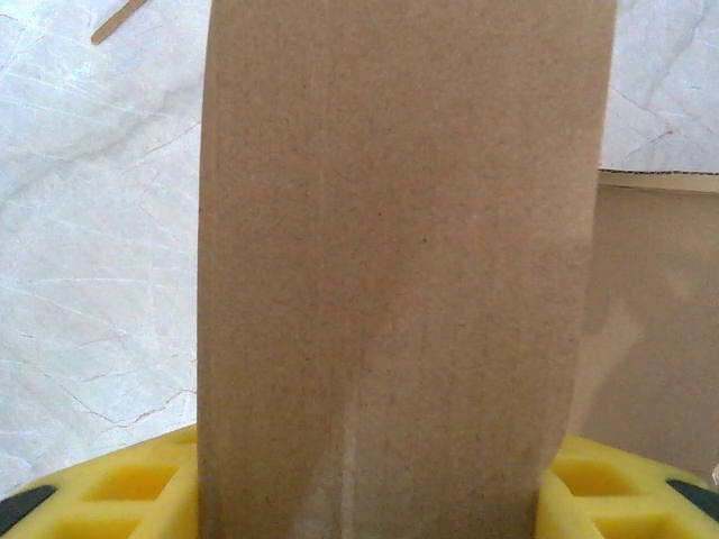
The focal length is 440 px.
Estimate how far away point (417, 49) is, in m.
0.054
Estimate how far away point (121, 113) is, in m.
0.197
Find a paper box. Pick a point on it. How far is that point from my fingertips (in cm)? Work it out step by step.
Where the fingertips would meet: pixel (356, 437), depth ≈ 9.3 cm
Paper box: pixel (406, 224), depth ≈ 5.7 cm
Ahead = object depth - fingertip depth = 5.7 - 9.3 = -3.6 cm
Right of the fingertips ≈ 0.6 cm
Down from the fingertips ≈ -4.1 cm
Straight-line distance = √(ahead² + right² + down²) = √((-3.6)² + 0.6² + (-4.1)²) = 5.5 cm
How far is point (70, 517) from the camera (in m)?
0.058
